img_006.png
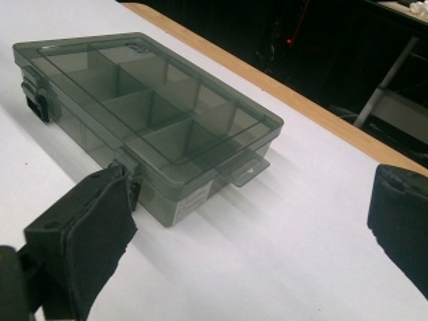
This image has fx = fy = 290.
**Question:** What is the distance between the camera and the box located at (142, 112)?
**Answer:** 25.4cm

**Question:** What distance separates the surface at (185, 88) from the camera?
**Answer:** 27.9cm

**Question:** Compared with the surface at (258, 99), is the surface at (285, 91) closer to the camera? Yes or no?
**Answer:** no

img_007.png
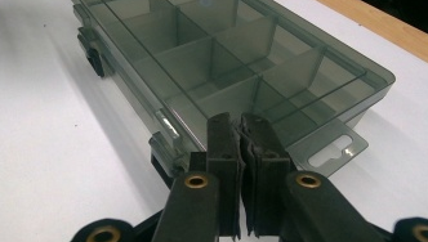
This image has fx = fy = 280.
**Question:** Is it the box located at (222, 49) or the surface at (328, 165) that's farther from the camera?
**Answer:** the box located at (222, 49)

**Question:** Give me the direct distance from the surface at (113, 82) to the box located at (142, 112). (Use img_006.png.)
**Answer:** 4.9cm

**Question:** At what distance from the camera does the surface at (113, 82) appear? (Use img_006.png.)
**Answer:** 27.3cm

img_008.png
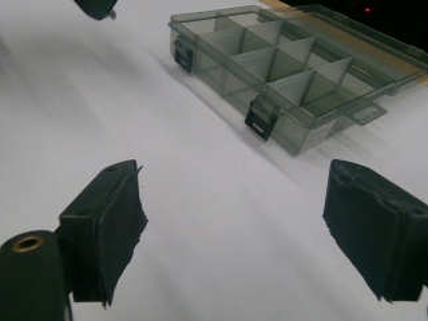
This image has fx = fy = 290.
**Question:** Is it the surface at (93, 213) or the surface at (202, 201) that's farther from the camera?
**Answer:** the surface at (202, 201)

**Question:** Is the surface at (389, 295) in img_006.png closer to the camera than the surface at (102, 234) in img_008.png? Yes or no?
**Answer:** no

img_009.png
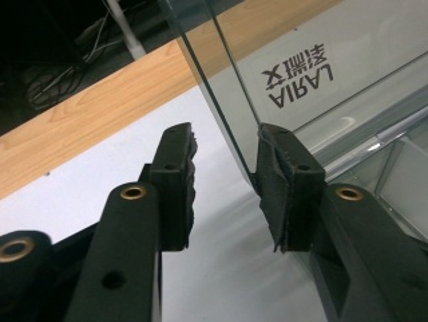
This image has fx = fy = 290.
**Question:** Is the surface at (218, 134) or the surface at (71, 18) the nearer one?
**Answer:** the surface at (218, 134)

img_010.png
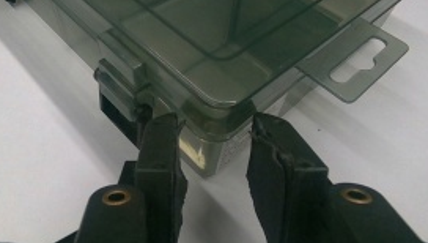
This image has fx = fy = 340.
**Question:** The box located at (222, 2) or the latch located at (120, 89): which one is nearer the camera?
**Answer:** the latch

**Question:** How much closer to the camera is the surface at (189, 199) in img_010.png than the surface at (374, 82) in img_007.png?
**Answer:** 5.0cm

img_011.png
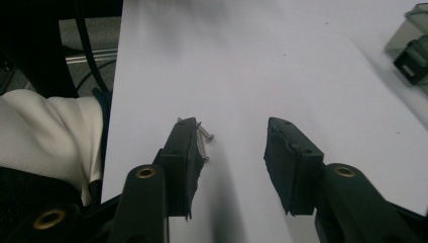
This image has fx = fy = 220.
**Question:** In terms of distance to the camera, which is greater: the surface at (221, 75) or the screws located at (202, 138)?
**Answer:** the surface at (221, 75)

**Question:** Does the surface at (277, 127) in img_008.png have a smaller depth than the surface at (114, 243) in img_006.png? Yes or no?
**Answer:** no

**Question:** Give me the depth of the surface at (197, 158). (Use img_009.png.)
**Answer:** 17.1cm

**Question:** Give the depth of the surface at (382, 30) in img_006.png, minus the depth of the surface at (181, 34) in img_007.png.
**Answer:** 125.3cm

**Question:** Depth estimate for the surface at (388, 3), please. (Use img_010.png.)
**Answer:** 14.1cm

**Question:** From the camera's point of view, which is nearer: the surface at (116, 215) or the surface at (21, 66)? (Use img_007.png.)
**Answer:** the surface at (116, 215)

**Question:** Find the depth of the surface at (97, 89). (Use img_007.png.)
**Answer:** 21.1cm

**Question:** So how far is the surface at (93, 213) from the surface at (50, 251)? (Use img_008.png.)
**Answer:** 1.2cm

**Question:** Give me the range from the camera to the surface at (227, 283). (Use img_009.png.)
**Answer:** 12.8cm

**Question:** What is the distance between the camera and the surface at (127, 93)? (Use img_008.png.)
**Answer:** 27.2cm

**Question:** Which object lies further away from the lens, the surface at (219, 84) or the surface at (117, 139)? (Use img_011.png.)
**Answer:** the surface at (219, 84)

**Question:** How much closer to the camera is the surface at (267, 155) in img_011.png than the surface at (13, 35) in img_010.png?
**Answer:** 6.6cm

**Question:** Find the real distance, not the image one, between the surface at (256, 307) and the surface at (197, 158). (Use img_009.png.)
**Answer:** 8.4cm

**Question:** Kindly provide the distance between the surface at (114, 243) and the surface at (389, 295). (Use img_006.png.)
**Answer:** 20.6cm

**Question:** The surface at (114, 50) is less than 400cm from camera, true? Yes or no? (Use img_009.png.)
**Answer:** yes

